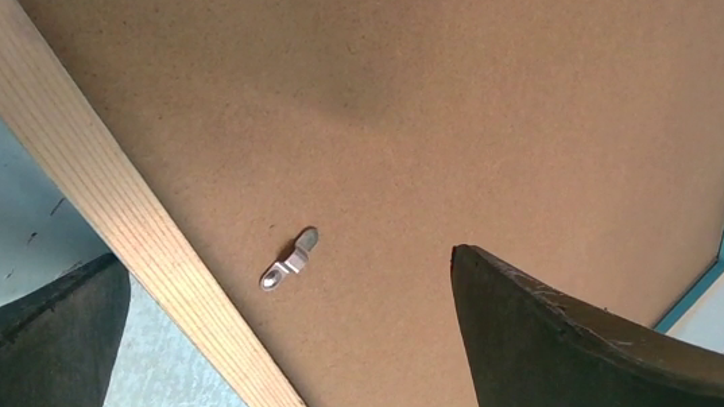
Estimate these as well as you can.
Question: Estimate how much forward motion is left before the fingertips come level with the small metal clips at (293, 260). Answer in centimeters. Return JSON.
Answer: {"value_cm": 1.6}

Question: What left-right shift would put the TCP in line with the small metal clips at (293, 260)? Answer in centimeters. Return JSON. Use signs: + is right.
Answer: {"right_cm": 0.3}

